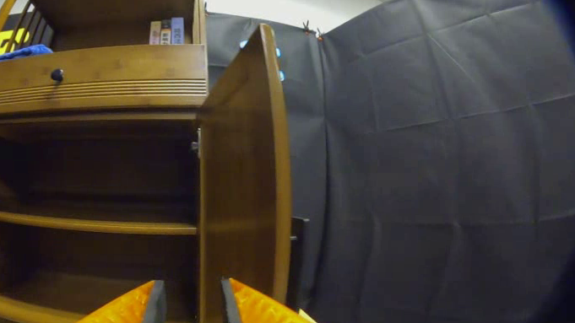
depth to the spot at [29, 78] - 31.7 cm
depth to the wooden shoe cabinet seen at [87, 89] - 36.7 cm
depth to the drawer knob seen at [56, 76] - 33.1 cm
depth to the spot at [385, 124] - 102.6 cm
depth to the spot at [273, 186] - 19.3 cm
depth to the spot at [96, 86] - 37.5 cm
